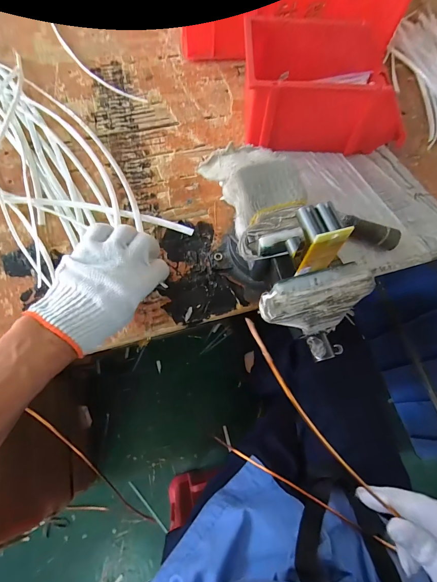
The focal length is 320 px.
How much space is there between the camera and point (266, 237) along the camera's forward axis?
299mm

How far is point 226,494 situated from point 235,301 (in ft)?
0.943

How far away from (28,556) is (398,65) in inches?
60.48

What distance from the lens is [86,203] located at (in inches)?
17.95

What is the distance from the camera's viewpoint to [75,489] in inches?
33.57

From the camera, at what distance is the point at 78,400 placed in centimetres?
104.1

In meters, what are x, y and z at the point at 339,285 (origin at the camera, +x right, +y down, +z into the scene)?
(0.112, -0.005, 0.292)

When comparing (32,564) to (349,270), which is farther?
(32,564)

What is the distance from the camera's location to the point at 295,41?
1.669 ft

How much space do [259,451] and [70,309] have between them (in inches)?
14.04

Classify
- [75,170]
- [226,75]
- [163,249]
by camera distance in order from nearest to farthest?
1. [163,249]
2. [75,170]
3. [226,75]

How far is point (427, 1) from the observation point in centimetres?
74.8

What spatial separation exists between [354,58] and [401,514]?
0.638 m

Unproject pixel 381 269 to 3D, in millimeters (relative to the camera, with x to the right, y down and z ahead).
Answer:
(230, -30, 447)

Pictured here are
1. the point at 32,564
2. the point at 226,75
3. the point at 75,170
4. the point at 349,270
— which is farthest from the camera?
the point at 32,564

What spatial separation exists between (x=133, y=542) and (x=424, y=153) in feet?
3.972

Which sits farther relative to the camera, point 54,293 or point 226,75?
point 226,75

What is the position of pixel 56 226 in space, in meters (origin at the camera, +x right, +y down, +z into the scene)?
(-0.226, -0.091, 0.446)

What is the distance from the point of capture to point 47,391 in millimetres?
813

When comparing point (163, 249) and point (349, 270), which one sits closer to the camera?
point (349, 270)

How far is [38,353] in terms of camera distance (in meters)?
0.289

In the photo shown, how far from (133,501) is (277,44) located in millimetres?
1190

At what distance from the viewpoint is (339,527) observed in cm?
40.8
